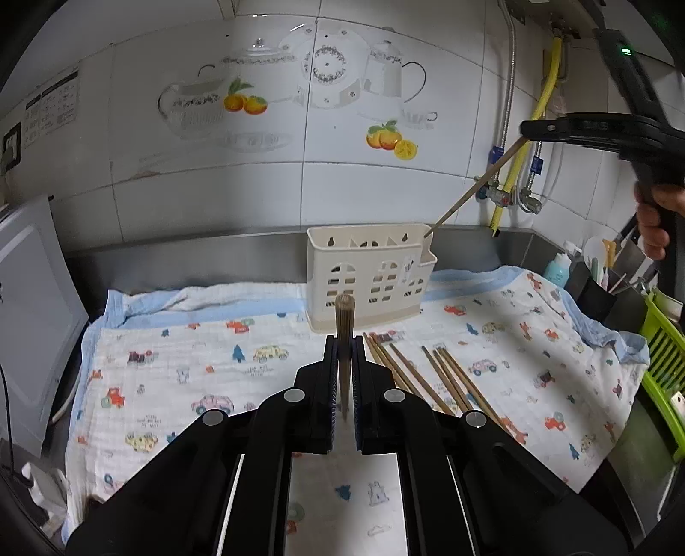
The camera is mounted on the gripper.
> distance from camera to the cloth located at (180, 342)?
12.7 in, roughly.
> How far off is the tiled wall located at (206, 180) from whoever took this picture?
Roughly 13.5 in.
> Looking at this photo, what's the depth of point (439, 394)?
Depth: 11.9 in.
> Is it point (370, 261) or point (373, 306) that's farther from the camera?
Point (373, 306) lies farther out.
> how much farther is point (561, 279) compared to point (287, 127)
Around 5.7 in, I think.
